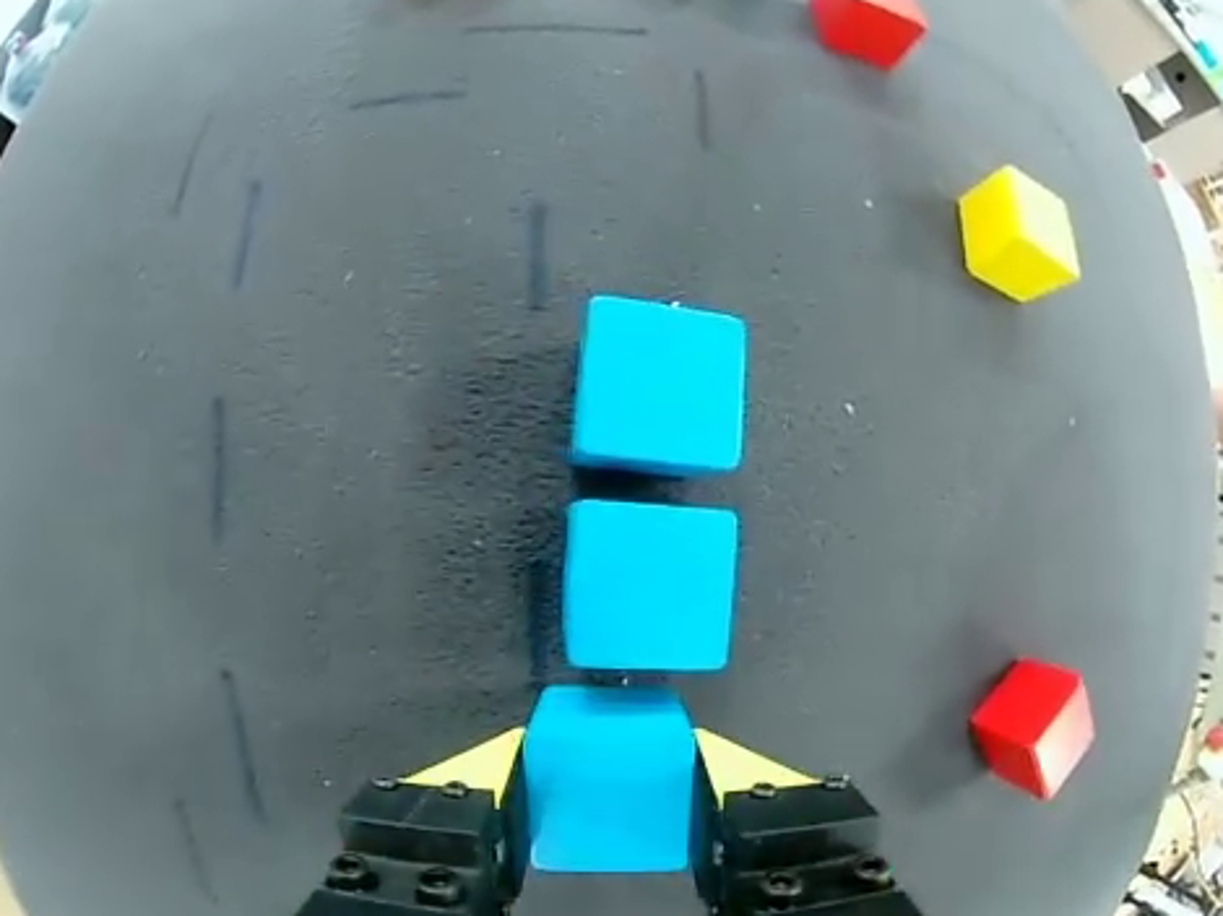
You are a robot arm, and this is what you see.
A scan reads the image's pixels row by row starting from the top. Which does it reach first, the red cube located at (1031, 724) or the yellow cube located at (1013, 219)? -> the yellow cube
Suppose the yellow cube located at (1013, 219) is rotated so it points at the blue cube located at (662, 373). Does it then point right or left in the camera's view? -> left
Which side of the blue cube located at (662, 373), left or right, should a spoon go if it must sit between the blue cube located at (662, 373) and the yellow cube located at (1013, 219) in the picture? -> right
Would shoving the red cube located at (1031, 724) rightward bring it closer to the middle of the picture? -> no
